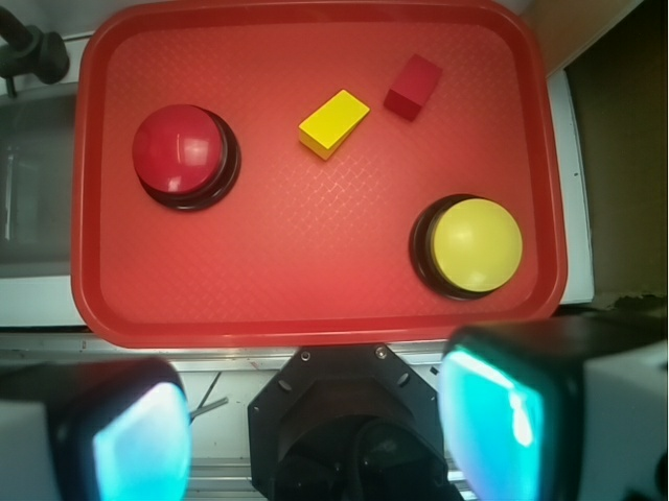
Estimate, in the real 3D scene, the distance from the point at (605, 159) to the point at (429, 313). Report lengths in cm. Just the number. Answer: 20.7
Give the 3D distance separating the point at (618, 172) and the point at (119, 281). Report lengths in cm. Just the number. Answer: 42.3
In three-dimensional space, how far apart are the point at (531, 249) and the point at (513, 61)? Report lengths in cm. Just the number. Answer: 17.6
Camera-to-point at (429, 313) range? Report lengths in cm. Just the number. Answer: 28.2
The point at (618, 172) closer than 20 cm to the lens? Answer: No
